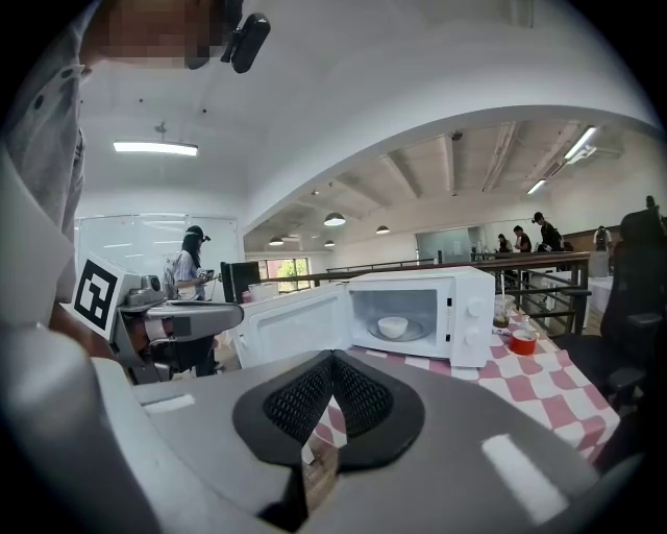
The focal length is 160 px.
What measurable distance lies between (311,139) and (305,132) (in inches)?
8.13

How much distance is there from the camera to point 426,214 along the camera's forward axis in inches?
201.96

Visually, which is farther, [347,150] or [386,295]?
[347,150]

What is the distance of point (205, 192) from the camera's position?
245.3cm

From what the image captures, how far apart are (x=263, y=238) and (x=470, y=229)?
23.912 feet

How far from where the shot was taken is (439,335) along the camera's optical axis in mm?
376

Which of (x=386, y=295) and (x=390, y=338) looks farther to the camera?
(x=386, y=295)

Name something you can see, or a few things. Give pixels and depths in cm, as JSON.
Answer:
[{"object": "bowl", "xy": [394, 328], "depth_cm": 48.3}]

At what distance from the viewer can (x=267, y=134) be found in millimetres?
2245

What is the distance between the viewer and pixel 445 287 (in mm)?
357

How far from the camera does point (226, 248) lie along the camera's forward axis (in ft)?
9.269

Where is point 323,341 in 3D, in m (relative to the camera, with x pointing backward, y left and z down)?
(-0.460, 0.033, 0.230)

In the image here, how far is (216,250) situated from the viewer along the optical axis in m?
2.677

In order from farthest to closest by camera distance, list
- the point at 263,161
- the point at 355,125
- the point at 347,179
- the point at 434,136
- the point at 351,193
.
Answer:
1. the point at 351,193
2. the point at 347,179
3. the point at 263,161
4. the point at 355,125
5. the point at 434,136

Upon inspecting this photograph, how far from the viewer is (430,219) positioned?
506.1 cm

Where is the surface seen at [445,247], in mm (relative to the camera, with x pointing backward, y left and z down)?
(-5047, -4062, -715)

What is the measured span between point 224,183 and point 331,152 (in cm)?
262.2

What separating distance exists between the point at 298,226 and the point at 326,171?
13.793 feet
